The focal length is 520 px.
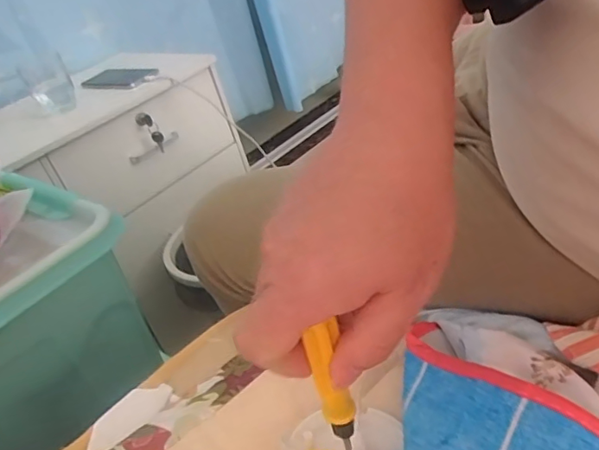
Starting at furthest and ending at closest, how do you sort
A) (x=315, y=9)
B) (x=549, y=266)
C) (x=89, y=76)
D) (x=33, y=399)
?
(x=315, y=9)
(x=89, y=76)
(x=33, y=399)
(x=549, y=266)

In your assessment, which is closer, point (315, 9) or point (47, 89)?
point (47, 89)

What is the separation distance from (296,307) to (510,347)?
20.7cm

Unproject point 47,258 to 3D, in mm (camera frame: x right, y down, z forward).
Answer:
(-217, 29, 455)

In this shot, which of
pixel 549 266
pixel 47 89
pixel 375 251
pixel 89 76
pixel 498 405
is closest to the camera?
pixel 375 251

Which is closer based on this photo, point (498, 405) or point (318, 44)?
point (498, 405)

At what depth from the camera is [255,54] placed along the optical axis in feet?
4.654

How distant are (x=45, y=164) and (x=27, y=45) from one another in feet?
1.258

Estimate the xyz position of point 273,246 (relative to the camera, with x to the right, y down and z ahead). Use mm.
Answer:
(-11, 9, 227)

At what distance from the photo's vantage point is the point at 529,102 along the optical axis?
312mm

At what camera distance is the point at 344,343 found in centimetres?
23.1

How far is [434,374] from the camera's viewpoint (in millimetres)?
328

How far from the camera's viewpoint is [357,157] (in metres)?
0.226

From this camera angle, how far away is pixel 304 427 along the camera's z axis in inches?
13.52

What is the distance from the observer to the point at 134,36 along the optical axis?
1.147 metres

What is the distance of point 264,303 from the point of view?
0.217 metres

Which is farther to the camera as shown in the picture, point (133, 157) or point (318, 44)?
point (318, 44)

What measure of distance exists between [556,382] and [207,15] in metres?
1.196

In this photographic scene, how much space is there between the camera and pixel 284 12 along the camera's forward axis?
1.401 meters

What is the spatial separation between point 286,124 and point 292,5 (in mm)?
443

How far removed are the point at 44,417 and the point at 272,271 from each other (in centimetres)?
41.1

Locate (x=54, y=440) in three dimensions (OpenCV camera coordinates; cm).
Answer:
(-24.4, 21.5, 52.8)

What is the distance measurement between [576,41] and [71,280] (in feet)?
1.412
